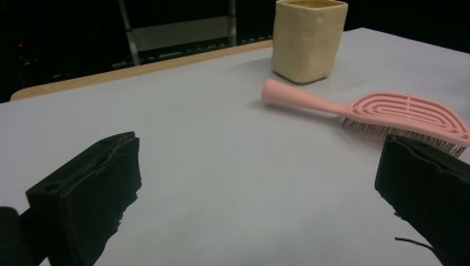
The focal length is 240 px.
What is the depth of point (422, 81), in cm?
39.1
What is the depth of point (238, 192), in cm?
21.5
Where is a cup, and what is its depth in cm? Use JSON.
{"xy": [308, 20], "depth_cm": 32.0}
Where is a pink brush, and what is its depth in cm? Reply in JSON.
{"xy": [386, 113], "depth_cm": 25.7}
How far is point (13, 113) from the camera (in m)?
0.320
